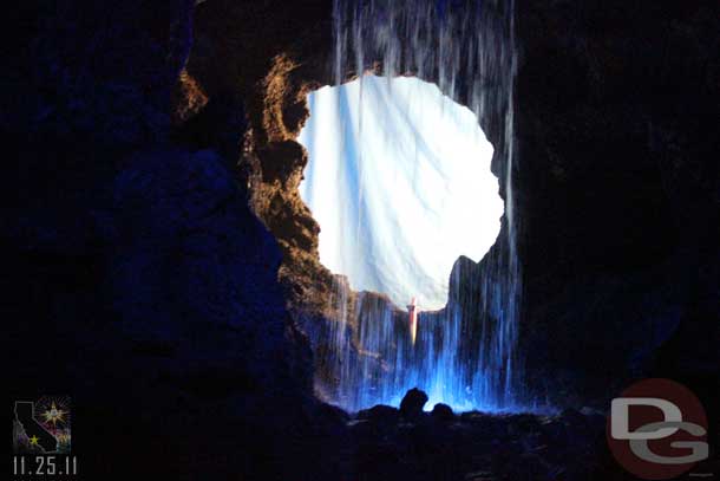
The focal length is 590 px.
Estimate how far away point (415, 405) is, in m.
6.395
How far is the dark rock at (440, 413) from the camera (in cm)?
646.9
